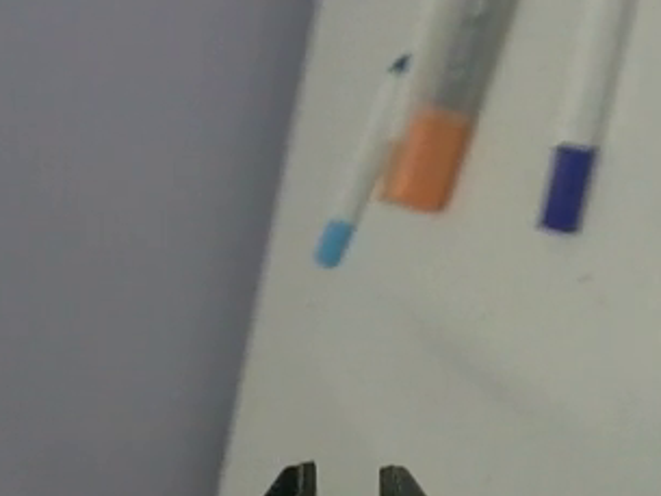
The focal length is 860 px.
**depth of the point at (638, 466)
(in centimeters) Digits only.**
25.6

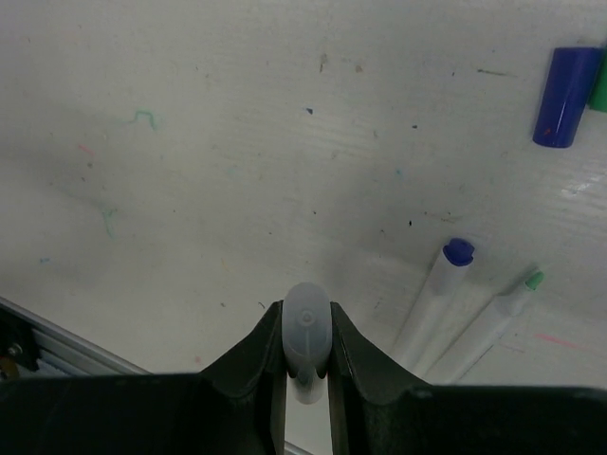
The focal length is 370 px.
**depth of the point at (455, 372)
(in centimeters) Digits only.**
18.0

